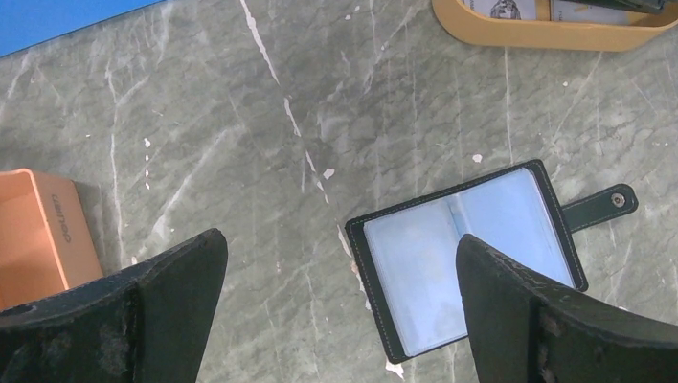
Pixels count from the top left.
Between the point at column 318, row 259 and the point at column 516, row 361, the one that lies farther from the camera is the point at column 318, row 259.
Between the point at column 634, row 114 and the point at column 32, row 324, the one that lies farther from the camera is the point at column 634, row 114.
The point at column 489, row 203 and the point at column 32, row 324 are 10.9 inches apart.
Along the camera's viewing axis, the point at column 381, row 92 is 12.2 inches out.
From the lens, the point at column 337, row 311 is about 11.3 inches away.
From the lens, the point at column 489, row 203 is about 11.6 inches away.
